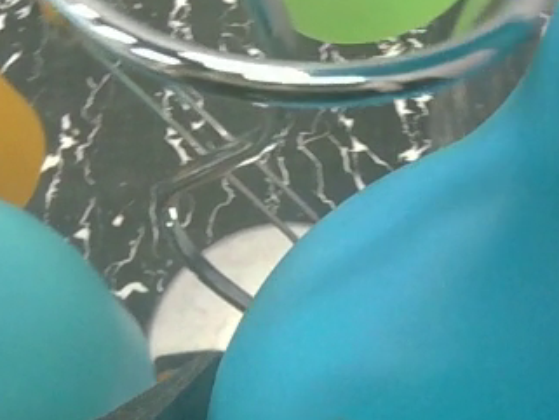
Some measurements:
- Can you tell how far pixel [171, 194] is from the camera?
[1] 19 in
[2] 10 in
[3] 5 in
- 1
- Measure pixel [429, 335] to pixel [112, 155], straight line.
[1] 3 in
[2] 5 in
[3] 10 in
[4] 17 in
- 4
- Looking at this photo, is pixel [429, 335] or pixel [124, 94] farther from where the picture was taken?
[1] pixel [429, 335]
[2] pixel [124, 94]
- 2
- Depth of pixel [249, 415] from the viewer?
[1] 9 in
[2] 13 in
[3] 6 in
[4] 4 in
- 4
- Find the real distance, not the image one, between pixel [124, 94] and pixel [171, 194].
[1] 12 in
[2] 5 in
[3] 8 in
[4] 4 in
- 4
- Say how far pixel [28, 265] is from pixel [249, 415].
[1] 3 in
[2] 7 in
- 1
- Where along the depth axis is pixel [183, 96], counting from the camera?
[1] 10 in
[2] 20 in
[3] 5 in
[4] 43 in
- 2
